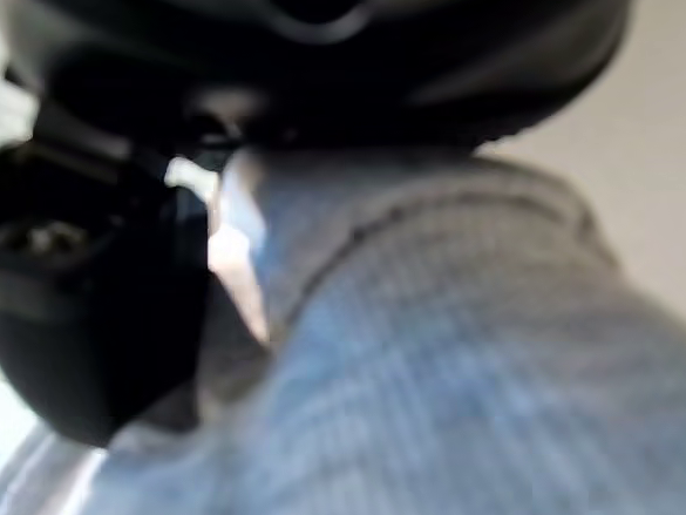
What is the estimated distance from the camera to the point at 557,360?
0.05 metres

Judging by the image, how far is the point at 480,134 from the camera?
0.07m

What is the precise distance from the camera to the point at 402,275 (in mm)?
75

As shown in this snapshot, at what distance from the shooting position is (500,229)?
8.2 cm

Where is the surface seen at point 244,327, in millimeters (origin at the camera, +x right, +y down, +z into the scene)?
(-22, 16, 81)

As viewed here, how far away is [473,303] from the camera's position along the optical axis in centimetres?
7.0

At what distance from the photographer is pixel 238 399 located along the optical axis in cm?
6.4

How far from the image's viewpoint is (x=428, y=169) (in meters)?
0.08

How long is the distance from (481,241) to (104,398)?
80 millimetres

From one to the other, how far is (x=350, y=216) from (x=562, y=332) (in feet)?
0.16

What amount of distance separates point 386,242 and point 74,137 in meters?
0.06

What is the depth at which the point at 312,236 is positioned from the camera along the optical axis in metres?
0.08

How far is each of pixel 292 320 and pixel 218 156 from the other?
0.04 m

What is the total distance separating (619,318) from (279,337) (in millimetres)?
65

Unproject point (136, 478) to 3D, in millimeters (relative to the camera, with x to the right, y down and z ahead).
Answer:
(-32, 34, 55)

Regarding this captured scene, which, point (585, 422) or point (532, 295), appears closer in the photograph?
point (585, 422)

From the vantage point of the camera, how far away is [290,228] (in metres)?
0.09

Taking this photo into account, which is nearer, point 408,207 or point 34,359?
point 34,359

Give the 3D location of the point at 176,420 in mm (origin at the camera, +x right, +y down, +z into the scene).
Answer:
(-31, 31, 67)

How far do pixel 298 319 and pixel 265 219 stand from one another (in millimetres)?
29
